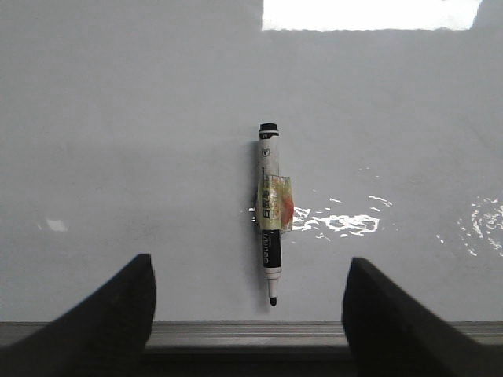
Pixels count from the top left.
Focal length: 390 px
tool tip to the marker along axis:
18.1 centimeters
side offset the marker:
right: 1.5 centimeters
